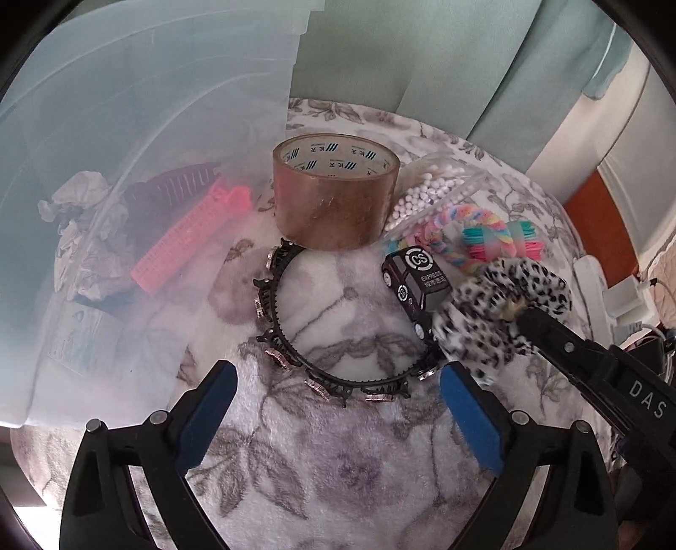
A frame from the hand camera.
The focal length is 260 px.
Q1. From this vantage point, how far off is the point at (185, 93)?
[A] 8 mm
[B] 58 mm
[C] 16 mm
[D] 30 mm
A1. [B] 58 mm

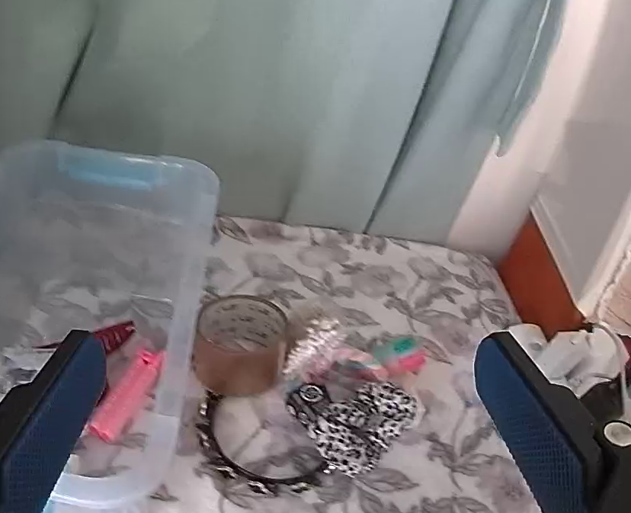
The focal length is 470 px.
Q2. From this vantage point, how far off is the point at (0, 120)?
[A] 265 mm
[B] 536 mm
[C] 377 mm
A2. [C] 377 mm

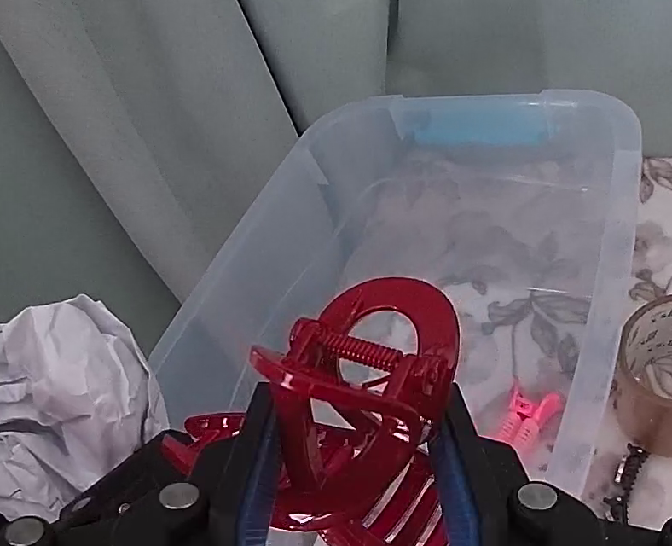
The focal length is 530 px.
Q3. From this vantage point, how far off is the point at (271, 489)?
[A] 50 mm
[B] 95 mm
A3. [B] 95 mm

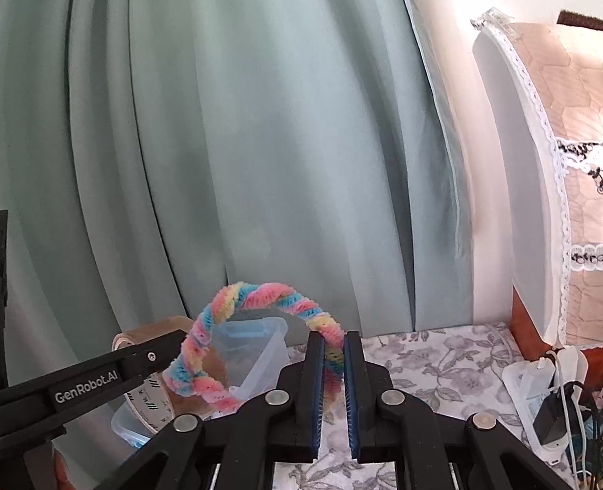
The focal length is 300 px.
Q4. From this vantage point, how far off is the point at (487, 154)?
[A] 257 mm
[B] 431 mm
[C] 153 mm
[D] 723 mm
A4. [B] 431 mm

